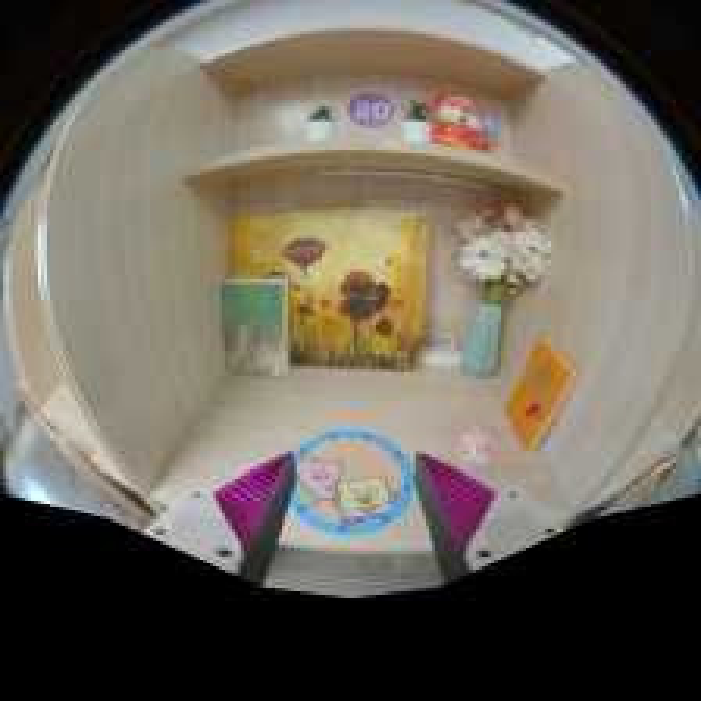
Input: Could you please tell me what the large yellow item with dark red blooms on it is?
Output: It is a painting of poppy-like flowers.
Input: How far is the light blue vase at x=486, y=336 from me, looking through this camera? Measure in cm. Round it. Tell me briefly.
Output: The camera sees the light blue vase at x=486, y=336 at a depth of 59cm.
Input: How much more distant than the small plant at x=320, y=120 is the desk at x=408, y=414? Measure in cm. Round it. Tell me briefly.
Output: Depth-wise, the desk at x=408, y=414 exceeds the small plant at x=320, y=120 by 20cm.
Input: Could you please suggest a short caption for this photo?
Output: Gripper facing a decorated wooden desk nook
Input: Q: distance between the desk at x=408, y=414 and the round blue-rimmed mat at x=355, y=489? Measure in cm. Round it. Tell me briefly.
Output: Straight-line distance, the desk at x=408, y=414 to the round blue-rimmed mat at x=355, y=489: 21cm.
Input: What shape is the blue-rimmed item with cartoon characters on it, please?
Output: Round, like a disc
